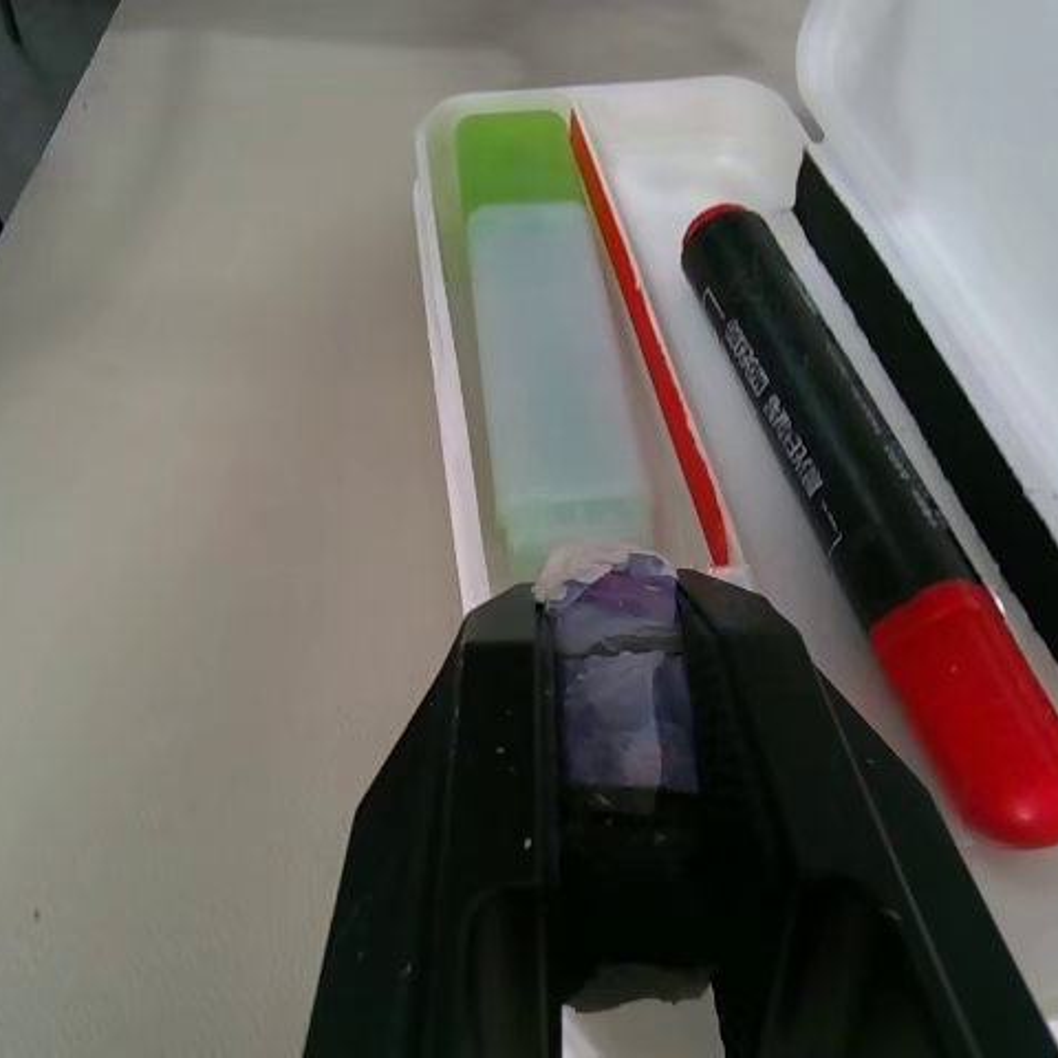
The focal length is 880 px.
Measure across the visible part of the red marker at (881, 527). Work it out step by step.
Physical size: about 1.8 cm
Endpoints: (829, 557), (931, 500)
Size in pixels = sqrt((931 - 829)^2 + (557 - 500)^2) = 117 px
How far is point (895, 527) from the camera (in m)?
0.13
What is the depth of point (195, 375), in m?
0.18
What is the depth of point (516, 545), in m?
0.14
